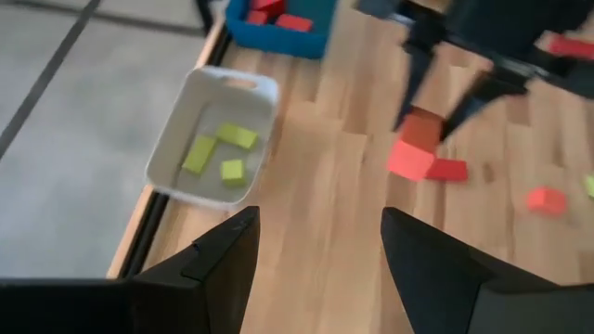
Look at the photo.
The forward distance from the fingertips along the gripper's axis to the yellow-green cube at (202, 147) is 35.1 cm.
In the gripper's forward direction, the gap from the tips to the white tray at (213, 102) measures 41.4 cm.
With the gripper as reference, the white tray at (213, 102) sits to the left.
